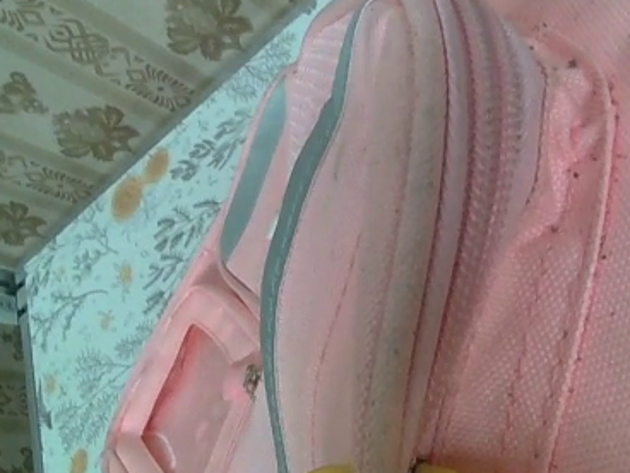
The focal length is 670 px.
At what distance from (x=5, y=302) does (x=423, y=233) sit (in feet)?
2.241

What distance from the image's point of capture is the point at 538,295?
0.095m

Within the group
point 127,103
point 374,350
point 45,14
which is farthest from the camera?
point 127,103

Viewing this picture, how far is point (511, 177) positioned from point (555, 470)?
0.041 m

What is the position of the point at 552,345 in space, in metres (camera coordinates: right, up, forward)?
(0.034, -0.016, 0.093)

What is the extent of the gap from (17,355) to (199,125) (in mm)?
330

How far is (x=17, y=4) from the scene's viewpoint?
0.471m

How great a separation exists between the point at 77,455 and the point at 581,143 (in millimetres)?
506

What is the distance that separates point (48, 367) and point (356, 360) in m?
0.544

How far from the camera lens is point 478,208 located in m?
0.093

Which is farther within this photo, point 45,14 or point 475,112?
point 45,14

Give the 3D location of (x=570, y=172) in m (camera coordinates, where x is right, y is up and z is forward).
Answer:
(0.039, 0.010, 0.100)

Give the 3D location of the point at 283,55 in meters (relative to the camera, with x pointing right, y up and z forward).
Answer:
(-0.022, 0.132, 0.495)

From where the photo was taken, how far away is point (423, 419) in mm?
87

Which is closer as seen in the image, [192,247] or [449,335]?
[449,335]

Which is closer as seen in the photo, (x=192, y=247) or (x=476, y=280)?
(x=476, y=280)

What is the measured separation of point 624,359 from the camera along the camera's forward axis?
0.294ft

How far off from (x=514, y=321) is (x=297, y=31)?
1.411ft

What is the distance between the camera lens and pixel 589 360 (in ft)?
0.300

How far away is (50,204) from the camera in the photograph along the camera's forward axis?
25.21 inches

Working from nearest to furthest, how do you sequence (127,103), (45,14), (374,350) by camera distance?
(374,350), (45,14), (127,103)

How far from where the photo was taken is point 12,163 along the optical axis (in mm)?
587

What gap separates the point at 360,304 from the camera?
0.093m
